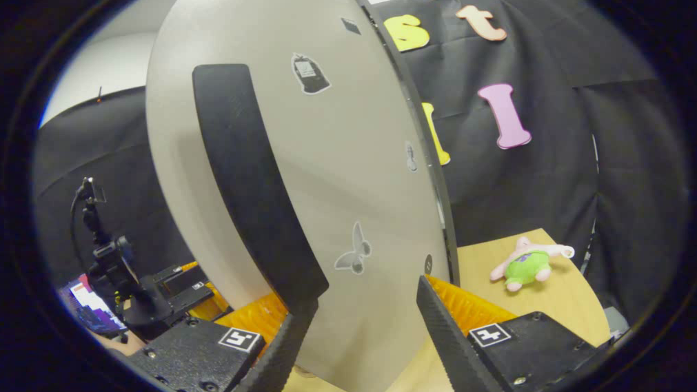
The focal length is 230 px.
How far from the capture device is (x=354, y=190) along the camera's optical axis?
18.2 cm

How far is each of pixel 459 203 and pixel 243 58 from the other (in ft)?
2.824

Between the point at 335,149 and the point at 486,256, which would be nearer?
the point at 335,149

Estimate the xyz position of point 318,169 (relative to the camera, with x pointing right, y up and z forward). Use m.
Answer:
(-0.021, 0.021, 0.153)

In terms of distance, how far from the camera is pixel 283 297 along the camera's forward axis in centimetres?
9.4

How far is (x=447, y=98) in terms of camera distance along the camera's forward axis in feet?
2.313

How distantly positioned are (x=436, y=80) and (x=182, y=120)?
88.0 cm

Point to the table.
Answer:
(558, 294)

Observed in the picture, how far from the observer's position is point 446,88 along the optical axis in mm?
695

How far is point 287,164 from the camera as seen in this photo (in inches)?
5.15

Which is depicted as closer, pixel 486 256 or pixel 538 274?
pixel 538 274

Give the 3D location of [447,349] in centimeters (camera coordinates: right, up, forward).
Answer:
(4.4, -8.1, 7.0)

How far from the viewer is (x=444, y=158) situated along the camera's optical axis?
77.2 centimetres

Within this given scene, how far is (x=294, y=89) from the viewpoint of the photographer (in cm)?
13.9

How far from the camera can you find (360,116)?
8.06 inches

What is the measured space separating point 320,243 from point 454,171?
76.5 centimetres

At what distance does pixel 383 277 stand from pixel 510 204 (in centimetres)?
78.1

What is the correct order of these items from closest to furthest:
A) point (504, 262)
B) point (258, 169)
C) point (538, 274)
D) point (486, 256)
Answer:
1. point (258, 169)
2. point (538, 274)
3. point (504, 262)
4. point (486, 256)
